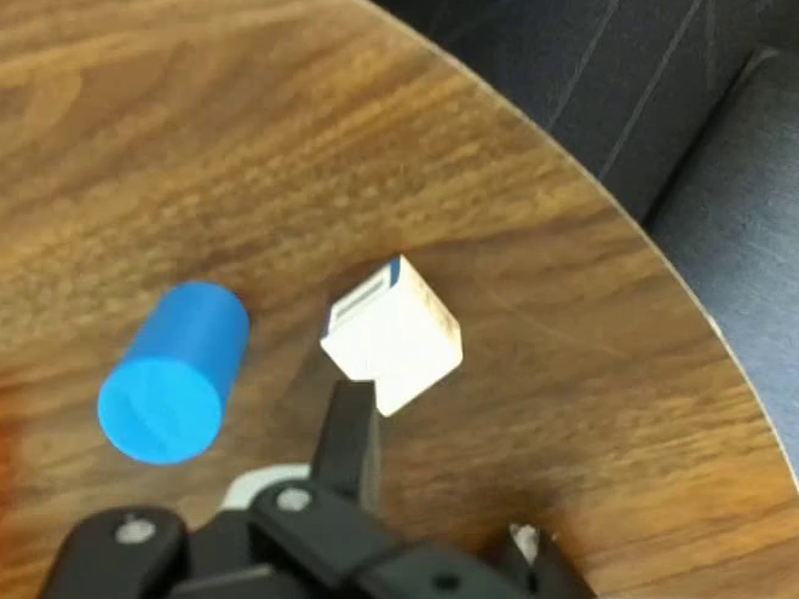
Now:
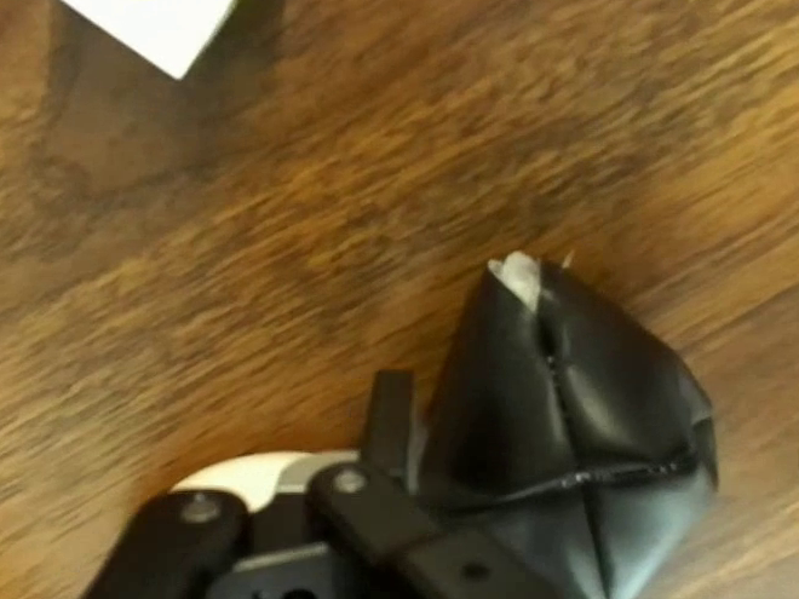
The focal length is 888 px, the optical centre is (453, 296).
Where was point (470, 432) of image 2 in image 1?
out of view
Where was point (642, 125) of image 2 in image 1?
[616, 464]
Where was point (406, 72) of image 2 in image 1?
[492, 408]
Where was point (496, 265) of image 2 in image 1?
[514, 529]
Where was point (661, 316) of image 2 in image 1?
[601, 570]
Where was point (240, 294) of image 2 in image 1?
hidden
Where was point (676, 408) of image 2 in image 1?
out of view
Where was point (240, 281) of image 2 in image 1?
hidden
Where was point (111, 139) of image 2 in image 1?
[320, 406]
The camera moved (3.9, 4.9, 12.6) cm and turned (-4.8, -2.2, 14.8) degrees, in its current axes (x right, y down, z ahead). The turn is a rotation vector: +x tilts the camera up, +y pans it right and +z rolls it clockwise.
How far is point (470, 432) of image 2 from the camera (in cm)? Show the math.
Same point in image 1: out of view, so can't triangulate
Estimated depth ≈ 15.9 cm
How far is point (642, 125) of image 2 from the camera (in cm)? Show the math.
Same point in image 1: (616, 464)
Lens distortion: small
With the camera's turn undone = (616, 464) rotated by (4.8, 2.2, -14.8) degrees = (677, 339)
Parallax in y = 339 - 125 = 214 px
Pixels from centre = 339 - 296 = 43 px
Depth = (focal length · move down - pixels from centre · move ahead) / parallax = (888 · 4.9 - 43 · 12.6) / 214 = (4351.2 - 541.8) / 214 = 3809.4 / 214 = 17.8 cm
